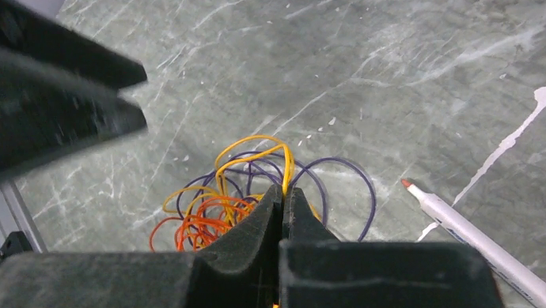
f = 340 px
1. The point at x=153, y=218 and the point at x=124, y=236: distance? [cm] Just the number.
4.2
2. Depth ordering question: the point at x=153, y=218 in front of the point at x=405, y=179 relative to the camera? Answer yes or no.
no
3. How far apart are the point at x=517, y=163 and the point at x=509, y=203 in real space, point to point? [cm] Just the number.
2.4
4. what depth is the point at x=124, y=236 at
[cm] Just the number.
35.3
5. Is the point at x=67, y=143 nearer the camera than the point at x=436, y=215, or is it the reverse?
point at x=67, y=143
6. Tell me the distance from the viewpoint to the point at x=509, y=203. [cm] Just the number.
19.3
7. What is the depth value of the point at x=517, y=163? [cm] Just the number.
19.3
